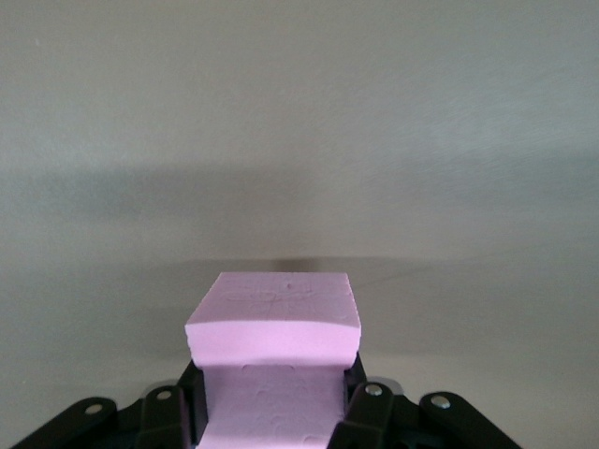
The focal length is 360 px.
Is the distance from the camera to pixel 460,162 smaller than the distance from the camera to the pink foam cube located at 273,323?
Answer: No.
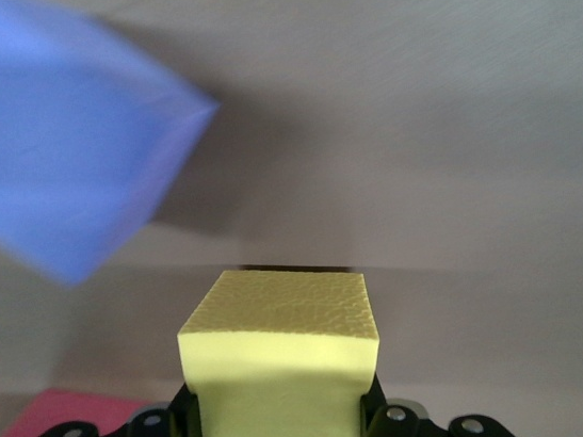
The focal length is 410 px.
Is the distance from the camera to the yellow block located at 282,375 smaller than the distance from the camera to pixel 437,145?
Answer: Yes.
